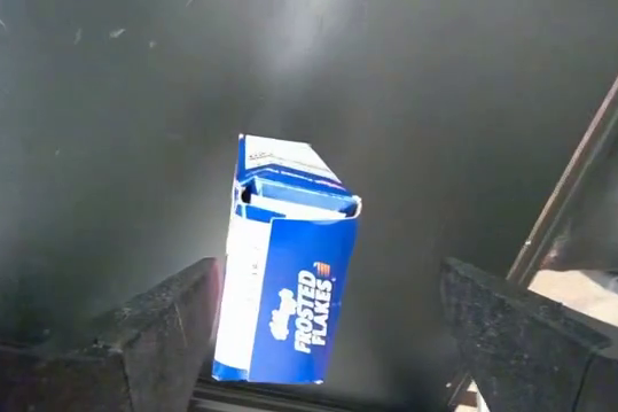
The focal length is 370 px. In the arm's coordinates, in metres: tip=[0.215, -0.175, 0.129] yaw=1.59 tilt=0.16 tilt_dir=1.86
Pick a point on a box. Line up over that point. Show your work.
Box: pixel (295, 212)
Where the gripper would land: (324, 260)
Gap right in the picture ≈ -0.009 m
Gap up in the picture ≈ 0.016 m
Picture right, in the arm's axes = (cos(yaw), sin(yaw)) = (cos(1.59), sin(1.59)) = (-0.019, 1.000)
Picture up, in the arm's axes = (-sin(yaw), cos(yaw)) = (-1.000, -0.019)
Move = gap right * picture right + gap up * picture up = -0.009 * (-0.019, 1.000) + 0.016 * (-1.000, -0.019) = (-0.016, -0.009) m
Target = tip + move = (0.215, -0.175) + (-0.016, -0.009) = (0.199, -0.184) m
Length of the move = sqrt((-0.016)^2 + (-0.009)^2) = 0.018 m
Lined up before moving (within 0.02 m)? 0.018 < 0.02, so yes
